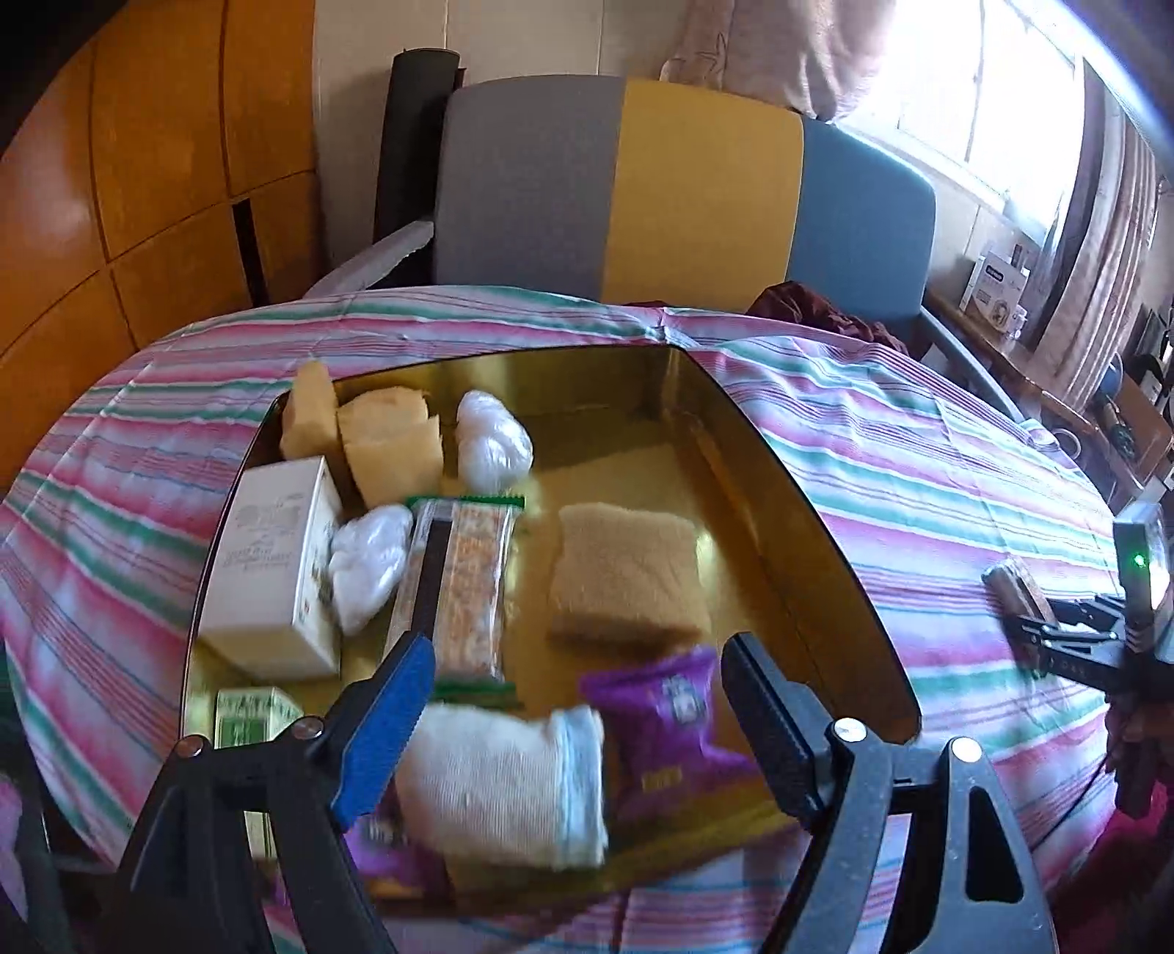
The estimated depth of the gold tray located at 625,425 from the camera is 30.2 cm.
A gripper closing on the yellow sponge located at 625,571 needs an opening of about 5.8 cm.
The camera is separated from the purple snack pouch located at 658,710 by 14.1 cm.
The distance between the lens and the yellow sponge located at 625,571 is 17.7 cm.
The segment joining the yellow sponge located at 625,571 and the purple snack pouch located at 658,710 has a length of 5.7 cm.
